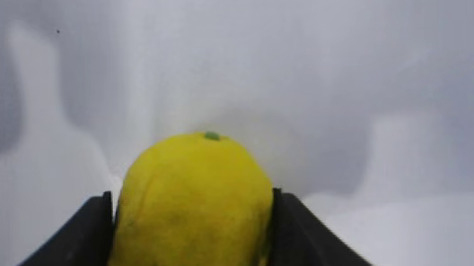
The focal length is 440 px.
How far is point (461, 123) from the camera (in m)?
0.125
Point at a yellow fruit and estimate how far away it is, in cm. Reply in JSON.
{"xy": [188, 260], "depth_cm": 10.1}
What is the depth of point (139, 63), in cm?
15.1
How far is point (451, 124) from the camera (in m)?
0.126
